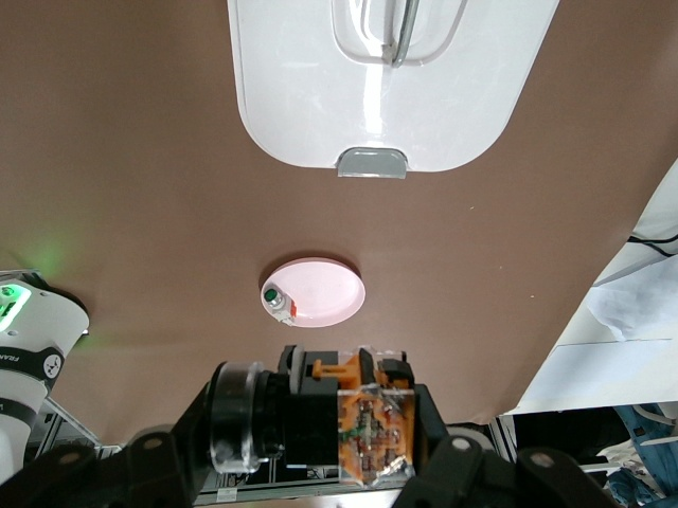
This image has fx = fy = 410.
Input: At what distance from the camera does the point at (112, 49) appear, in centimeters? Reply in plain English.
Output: Seen from the camera, the point at (112, 49) lies at a depth of 42.3 centimeters.
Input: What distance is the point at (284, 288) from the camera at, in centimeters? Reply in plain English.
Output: The estimated depth of the point at (284, 288) from the camera is 71.3 centimeters.
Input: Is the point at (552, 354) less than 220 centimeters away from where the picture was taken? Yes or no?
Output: yes
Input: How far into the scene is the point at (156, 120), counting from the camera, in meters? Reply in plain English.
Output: The estimated depth of the point at (156, 120) from the camera is 0.482 meters.
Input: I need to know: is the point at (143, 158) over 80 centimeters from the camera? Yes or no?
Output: no
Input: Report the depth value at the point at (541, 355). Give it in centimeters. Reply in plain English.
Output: Seen from the camera, the point at (541, 355) lies at a depth of 97.1 centimeters.
